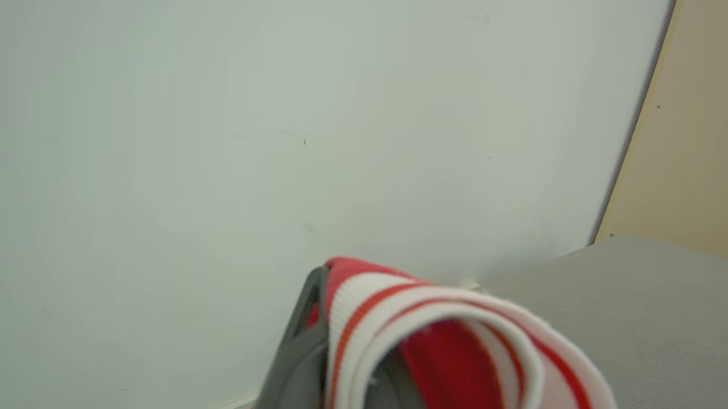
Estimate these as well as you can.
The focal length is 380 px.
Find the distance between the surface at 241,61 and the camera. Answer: I'd estimate 57.6 centimetres.
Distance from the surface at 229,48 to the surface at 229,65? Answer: Looks like 2.2 centimetres.
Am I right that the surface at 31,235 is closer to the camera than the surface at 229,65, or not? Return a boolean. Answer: true
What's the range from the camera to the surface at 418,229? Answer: Roughly 94.0 centimetres from the viewpoint.
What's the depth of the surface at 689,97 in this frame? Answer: Around 116.5 centimetres.
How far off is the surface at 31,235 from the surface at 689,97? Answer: Best guess: 156.3 centimetres.
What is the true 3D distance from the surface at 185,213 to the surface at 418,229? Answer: 55.1 centimetres or so.
